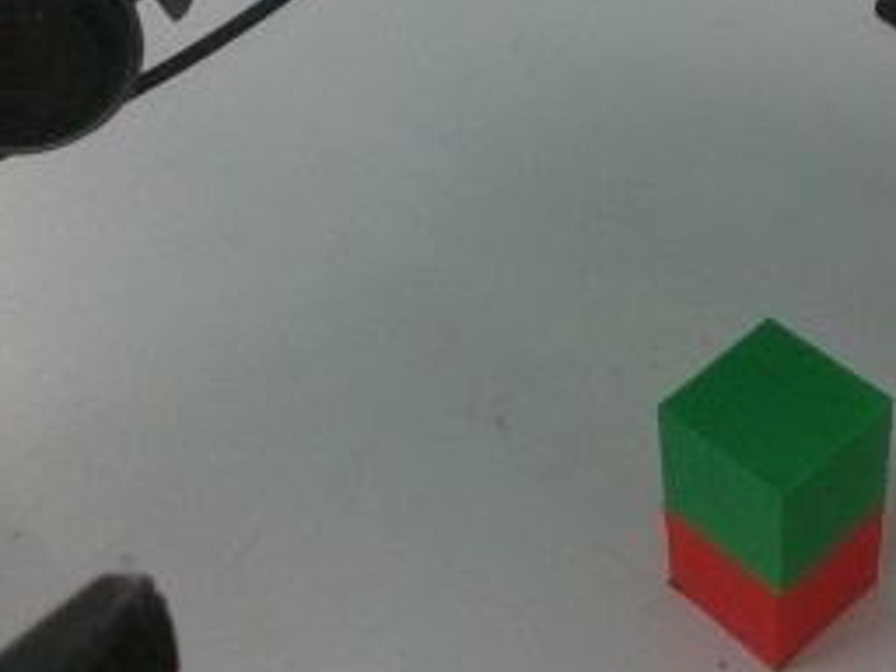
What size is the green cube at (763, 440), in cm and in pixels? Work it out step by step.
Actual span ≈ 6.9 cm
Edge pixels: (689, 382), (862, 518)
Span in the image = √((862 − 689)² + (518 − 382)²) = 220 px
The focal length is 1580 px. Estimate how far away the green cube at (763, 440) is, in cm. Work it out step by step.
Distance from the camera = focal length × actual span / span in the image = 1580 × 6.9 / 220 = 49.6 cm
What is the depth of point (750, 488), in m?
0.451
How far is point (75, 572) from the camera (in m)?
0.558
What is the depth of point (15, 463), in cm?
59.5
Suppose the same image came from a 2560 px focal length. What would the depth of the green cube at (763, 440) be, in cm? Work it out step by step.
Distance from the camera = focal length × actual span / span in the image = 2560 × 6.9 / 220 = 80.3 cm
